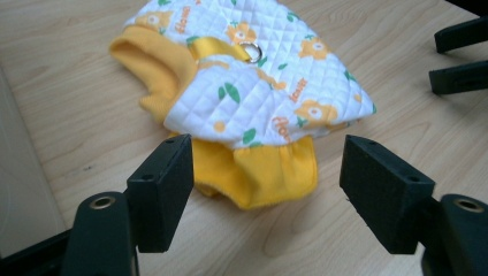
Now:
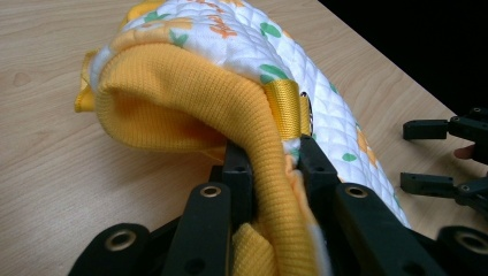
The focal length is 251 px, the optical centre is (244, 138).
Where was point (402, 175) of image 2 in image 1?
[431, 74]
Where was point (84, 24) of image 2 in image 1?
out of view
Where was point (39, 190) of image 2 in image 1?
[83, 89]
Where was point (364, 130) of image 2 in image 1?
[388, 47]
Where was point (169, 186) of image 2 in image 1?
hidden
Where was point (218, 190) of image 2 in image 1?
on the gripper
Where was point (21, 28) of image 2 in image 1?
out of view
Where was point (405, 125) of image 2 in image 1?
[436, 35]
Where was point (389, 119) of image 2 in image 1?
[420, 37]
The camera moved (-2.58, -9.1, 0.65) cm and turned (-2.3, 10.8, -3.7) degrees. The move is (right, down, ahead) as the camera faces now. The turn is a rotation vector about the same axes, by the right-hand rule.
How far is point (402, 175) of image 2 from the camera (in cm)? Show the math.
In image 1: (431, 74)
Lens distortion: small
With the camera's turn undone = (431, 74) rotated by (2.3, -10.8, 3.7) degrees = (371, 80)
Shift in y = 80 - 175 = -95 px
Pixels from centre = 80 - 138 = -58 px
Depth = (focal length * move down - pixels from centre * move ahead) / shift = (251 * (-9.1) - (-58) * 0.65) / (-95) = (-2284.1 - (-37.7)) / (-95) = -2246.4 / (-95) = 23.6 cm
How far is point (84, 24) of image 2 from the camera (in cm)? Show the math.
In image 1: out of view, so can't triangulate
Depth ≈ 25.1 cm
